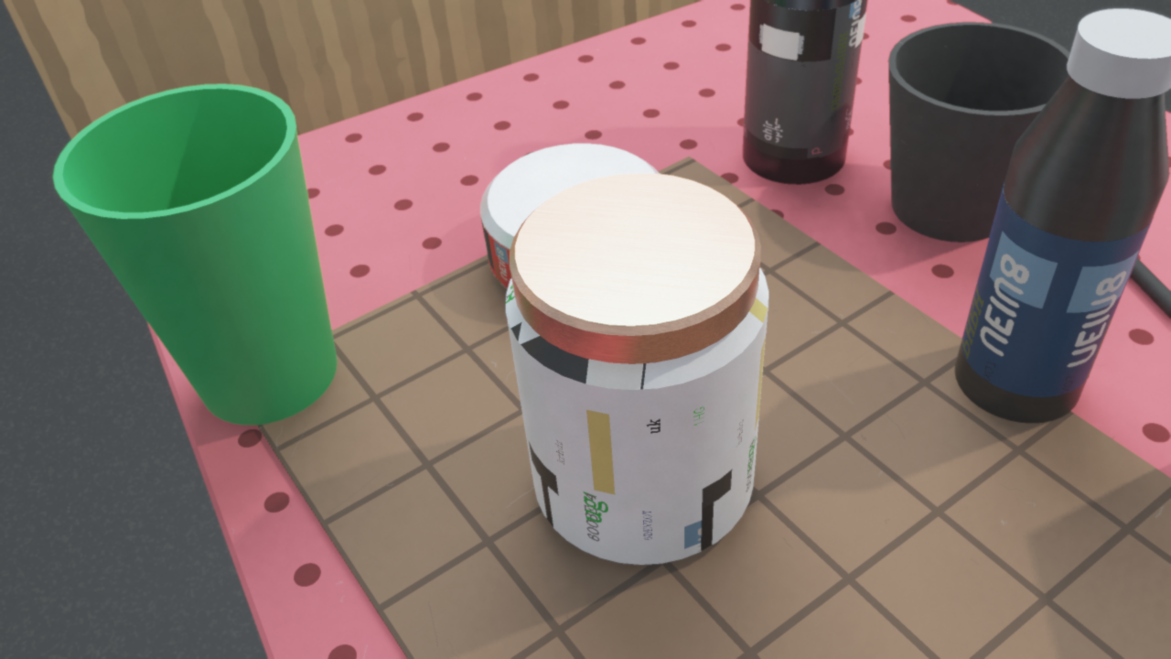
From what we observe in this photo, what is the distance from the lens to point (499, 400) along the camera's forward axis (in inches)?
16.16

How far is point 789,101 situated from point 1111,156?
0.616ft

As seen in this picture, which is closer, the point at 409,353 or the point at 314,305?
the point at 314,305

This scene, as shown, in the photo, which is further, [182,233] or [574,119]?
[574,119]

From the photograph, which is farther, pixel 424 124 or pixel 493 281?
pixel 424 124

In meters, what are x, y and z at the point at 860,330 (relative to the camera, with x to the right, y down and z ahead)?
(0.116, 0.001, 0.426)

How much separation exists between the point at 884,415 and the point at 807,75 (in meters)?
0.17

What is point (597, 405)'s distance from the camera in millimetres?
290

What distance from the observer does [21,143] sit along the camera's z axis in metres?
1.91

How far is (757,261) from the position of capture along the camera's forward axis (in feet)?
0.95

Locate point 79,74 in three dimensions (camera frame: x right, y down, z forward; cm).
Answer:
(-32.7, -16.4, 65.2)

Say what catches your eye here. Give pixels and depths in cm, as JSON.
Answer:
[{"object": "cup", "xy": [216, 252], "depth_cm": 33.8}, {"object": "jar", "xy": [639, 362], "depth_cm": 28.0}]

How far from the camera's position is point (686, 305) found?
0.28 meters

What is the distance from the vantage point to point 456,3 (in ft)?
2.47

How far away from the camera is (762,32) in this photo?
0.46m

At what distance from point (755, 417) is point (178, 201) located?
24.0 centimetres

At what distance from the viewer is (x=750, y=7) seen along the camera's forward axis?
46.7 centimetres

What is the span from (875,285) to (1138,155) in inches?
5.84
